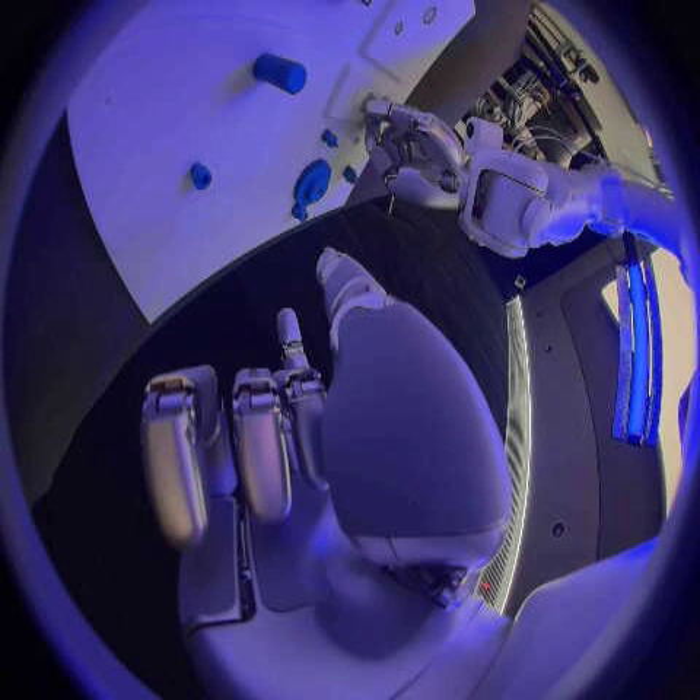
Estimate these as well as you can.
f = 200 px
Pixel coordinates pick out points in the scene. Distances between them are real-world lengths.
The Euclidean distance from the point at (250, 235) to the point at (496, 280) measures 113 in.
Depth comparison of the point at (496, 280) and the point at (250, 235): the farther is the point at (496, 280).
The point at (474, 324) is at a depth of 54 in.
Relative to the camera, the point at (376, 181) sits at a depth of 16 in.
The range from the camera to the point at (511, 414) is 54 in.
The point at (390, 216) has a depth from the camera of 44 in.
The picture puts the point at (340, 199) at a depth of 14 in.
